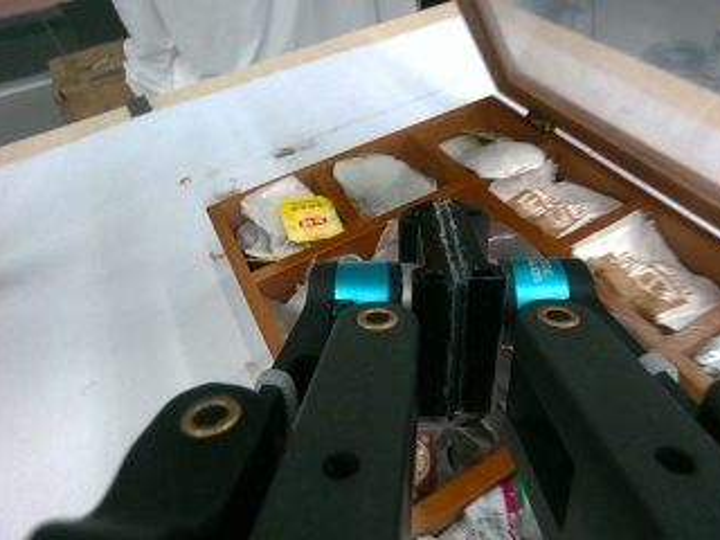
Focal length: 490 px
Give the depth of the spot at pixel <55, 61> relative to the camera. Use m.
1.850 m
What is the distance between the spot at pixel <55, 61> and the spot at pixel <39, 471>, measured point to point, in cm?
205.0 cm
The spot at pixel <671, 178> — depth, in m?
0.212 m
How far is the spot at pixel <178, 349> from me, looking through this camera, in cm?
27.7 cm
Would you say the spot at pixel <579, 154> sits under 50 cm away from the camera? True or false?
True
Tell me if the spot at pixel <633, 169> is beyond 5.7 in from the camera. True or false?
True
